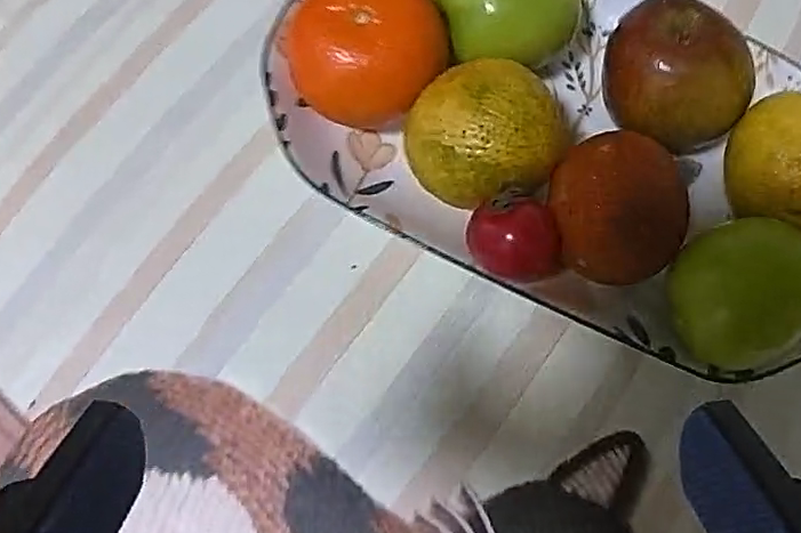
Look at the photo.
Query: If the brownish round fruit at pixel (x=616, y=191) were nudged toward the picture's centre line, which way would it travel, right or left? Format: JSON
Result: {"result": "left"}
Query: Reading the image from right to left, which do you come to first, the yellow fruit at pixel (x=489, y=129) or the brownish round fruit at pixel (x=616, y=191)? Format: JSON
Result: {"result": "the brownish round fruit"}
